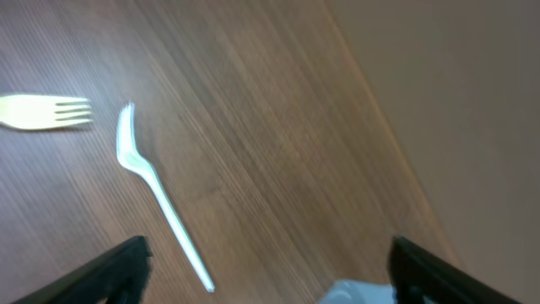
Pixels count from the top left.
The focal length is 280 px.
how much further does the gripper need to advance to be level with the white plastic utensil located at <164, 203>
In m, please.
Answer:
about 0.116 meters
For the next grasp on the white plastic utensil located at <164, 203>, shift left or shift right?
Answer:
left
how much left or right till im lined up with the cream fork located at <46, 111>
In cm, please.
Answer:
16.7 centimeters to the left
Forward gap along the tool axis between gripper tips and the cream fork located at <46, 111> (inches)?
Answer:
about 4.9 inches
